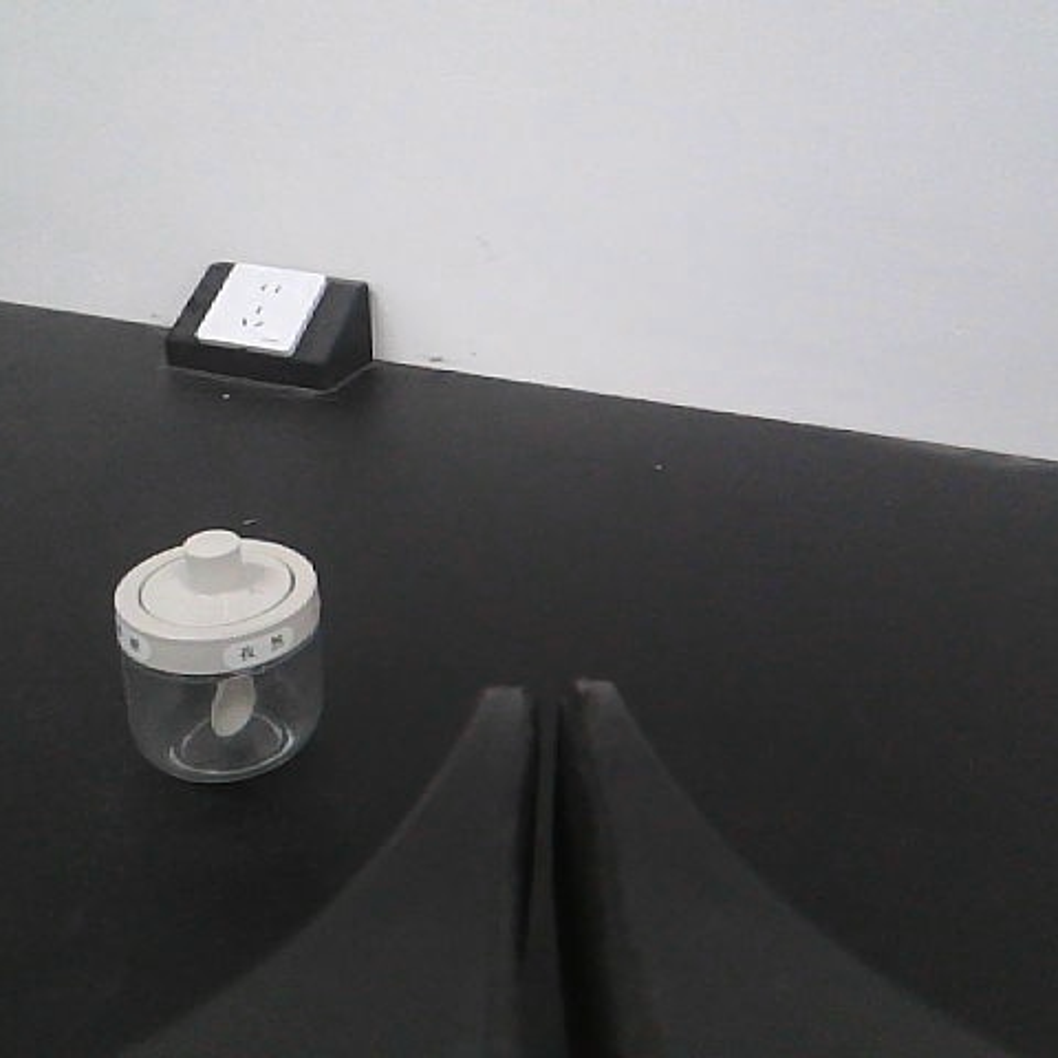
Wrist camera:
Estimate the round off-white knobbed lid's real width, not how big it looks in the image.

3.1 inches

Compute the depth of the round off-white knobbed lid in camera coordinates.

16.8 inches

